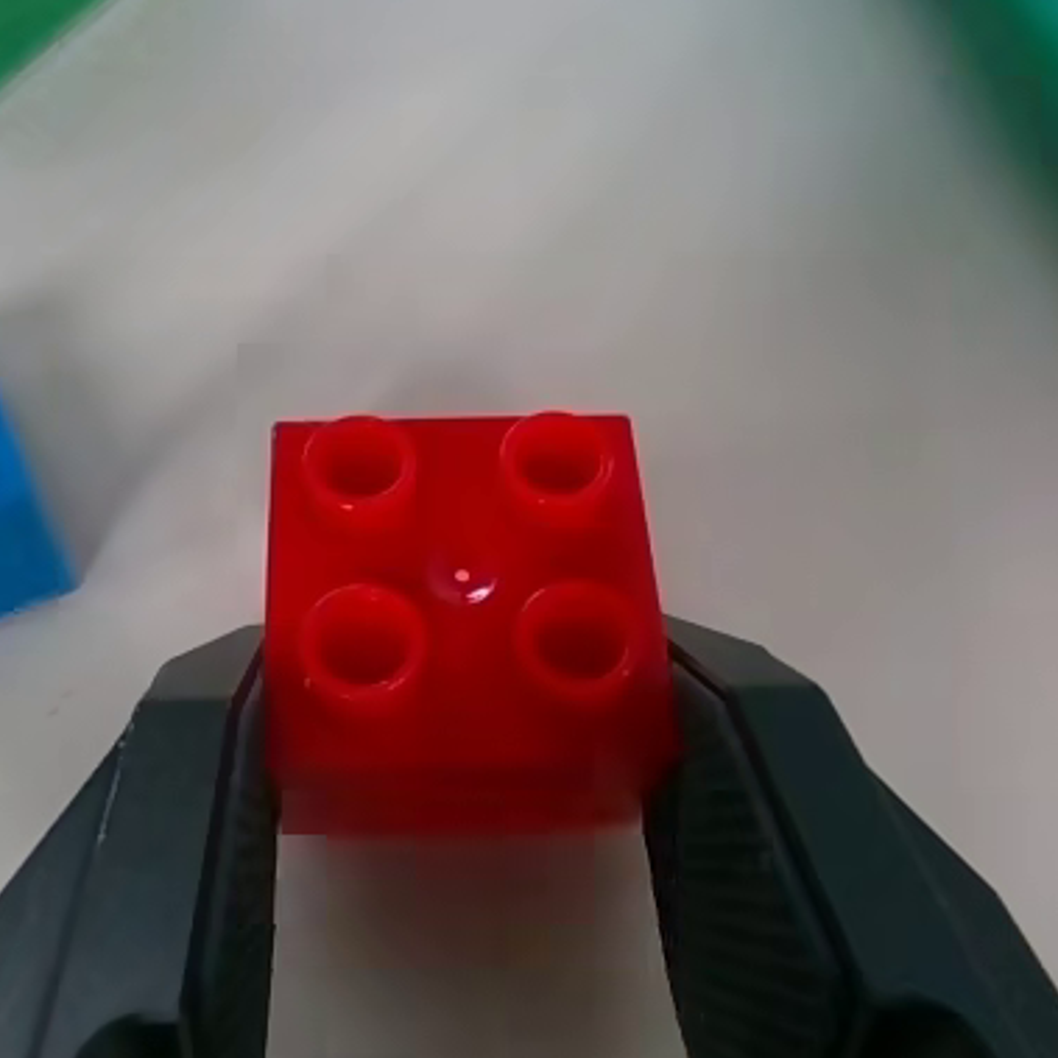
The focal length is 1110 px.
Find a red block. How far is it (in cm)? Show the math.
Pixel: (467, 665)
Edge pixels: (467, 421), (473, 831)
Size in the image = √((473 − 467)² + (831 − 421)²) = 410 px
Real size ≈ 3.3 cm
Distance = focal length × real size ÷ size in the image = 1110 × 3.3 ÷ 410 = 8.9 cm
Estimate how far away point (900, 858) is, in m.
0.063
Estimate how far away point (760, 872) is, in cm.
6.6
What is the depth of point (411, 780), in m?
0.081
